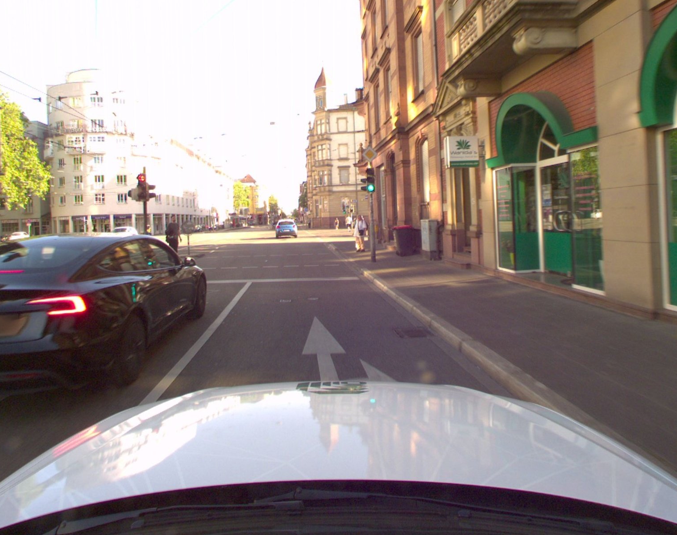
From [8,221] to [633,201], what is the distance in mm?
85012

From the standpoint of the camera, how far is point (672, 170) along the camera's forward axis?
17.5 ft

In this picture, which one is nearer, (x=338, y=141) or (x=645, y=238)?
(x=645, y=238)

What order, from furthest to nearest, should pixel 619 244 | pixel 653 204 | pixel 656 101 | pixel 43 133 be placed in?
pixel 43 133 → pixel 619 244 → pixel 653 204 → pixel 656 101

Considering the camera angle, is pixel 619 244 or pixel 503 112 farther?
pixel 503 112

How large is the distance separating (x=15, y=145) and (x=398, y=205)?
6366cm

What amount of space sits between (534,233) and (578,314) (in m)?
3.37

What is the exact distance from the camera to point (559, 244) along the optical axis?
8533mm

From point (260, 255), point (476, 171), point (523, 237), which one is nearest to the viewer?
point (523, 237)

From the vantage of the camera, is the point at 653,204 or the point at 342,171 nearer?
the point at 653,204

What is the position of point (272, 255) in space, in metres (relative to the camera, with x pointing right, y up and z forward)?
(-2.93, 0.58, 18.88)

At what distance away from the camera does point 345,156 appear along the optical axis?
209 feet

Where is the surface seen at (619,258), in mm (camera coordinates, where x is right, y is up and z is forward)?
(3868, 140, 6110)

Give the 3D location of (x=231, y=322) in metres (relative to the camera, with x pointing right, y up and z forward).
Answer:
(-1.67, -0.82, 6.75)

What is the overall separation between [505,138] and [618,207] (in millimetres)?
3449

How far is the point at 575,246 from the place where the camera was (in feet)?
23.7

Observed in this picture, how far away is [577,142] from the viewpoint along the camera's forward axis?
6.57 m

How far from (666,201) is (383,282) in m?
5.60

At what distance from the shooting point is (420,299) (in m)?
7.83

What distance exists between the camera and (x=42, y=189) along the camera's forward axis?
58.4m

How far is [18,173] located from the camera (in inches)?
2225

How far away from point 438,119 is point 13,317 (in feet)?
38.9

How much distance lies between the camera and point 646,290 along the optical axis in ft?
18.8
